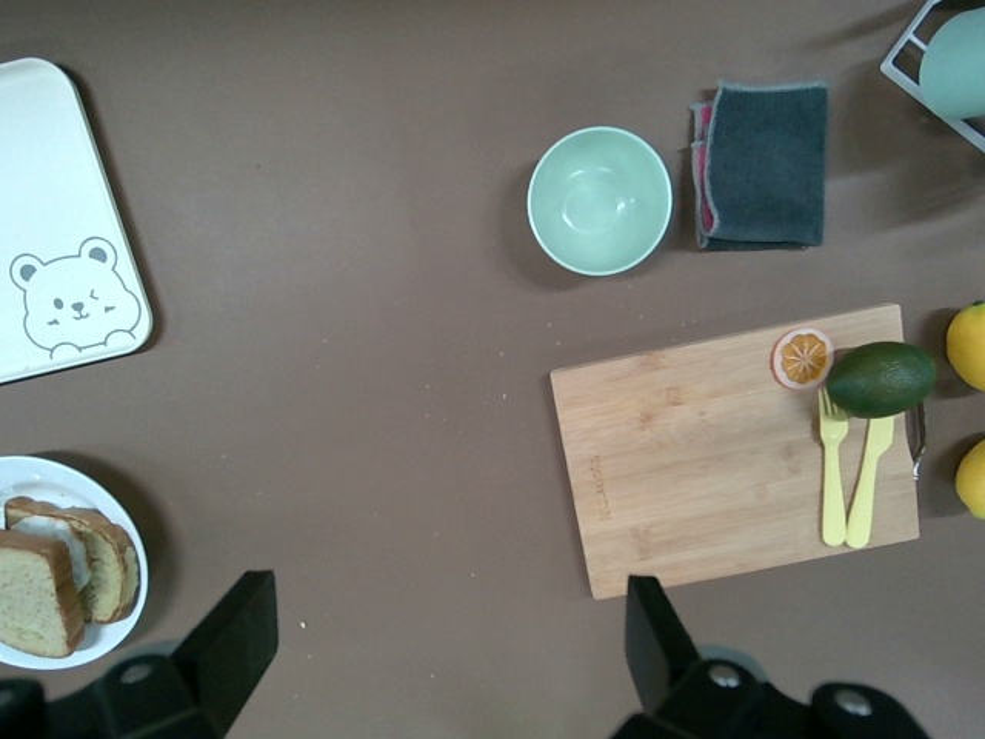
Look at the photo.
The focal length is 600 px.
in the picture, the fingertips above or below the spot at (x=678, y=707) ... above
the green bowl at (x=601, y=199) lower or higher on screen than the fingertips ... higher
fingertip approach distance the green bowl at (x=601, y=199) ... 385 millimetres
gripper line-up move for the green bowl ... right: 107 millimetres and up: 170 millimetres
